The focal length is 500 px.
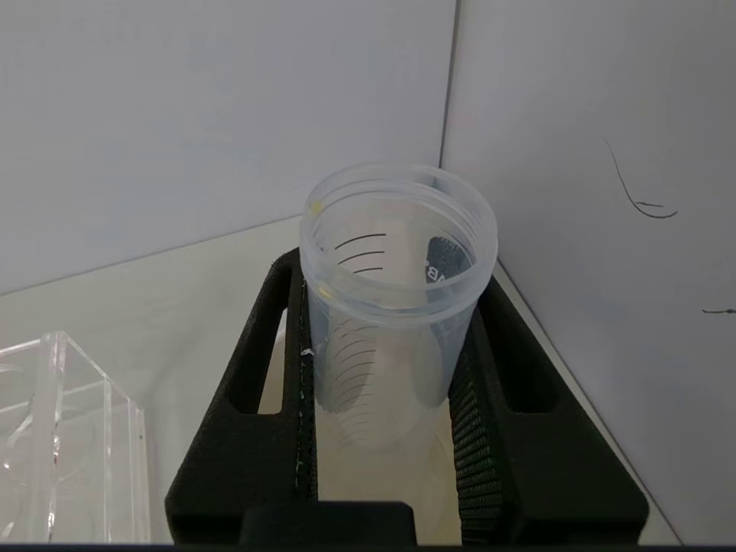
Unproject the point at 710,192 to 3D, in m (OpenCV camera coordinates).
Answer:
(0.091, -0.022, 0.139)

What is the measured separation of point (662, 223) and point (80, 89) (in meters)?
0.227

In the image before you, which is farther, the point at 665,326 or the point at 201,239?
the point at 201,239

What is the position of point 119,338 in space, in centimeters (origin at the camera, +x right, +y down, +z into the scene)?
(-13.2, 3.3, 25.4)

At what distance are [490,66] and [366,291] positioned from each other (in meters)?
0.181

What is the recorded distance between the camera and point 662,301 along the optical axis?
0.165m

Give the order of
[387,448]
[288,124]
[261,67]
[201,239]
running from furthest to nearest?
[201,239], [288,124], [261,67], [387,448]

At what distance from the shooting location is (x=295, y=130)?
0.259 meters

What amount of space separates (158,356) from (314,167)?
0.434 ft

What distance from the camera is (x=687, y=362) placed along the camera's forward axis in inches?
6.41

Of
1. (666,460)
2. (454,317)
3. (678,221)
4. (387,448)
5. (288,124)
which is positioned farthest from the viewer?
(288,124)

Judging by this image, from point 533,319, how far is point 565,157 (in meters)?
0.091

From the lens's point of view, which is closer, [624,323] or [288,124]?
[624,323]

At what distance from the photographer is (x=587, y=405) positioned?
0.745 ft

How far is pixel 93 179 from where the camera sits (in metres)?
0.239

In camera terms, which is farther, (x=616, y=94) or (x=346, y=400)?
(x=616, y=94)

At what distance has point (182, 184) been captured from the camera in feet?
0.852

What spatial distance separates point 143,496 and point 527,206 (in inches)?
8.24

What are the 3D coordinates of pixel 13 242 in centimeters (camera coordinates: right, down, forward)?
(-18.8, -1.8, 25.1)

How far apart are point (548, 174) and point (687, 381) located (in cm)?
9.0

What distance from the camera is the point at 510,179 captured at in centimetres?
23.7

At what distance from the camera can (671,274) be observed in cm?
15.9

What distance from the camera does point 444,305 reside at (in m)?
0.086
